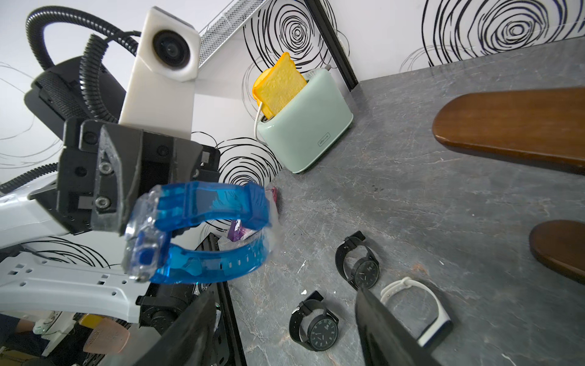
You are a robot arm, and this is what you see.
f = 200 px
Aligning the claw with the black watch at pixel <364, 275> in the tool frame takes 10.2 cm right and 13.6 cm down.
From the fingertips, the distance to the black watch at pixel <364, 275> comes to 21.4 cm.
